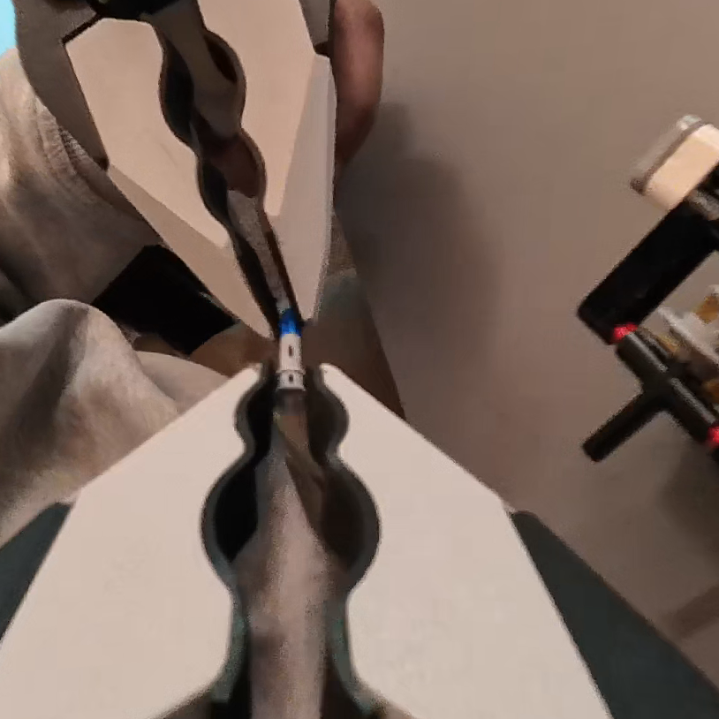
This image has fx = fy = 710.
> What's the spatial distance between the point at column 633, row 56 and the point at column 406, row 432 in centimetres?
15 cm
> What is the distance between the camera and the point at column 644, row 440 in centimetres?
17 cm
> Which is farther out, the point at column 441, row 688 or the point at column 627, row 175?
The point at column 627, row 175
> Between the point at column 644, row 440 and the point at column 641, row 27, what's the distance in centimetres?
11 cm
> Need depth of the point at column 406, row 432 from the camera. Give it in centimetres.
11 cm
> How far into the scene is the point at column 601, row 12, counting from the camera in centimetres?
22 cm
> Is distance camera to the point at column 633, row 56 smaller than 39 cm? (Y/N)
Y
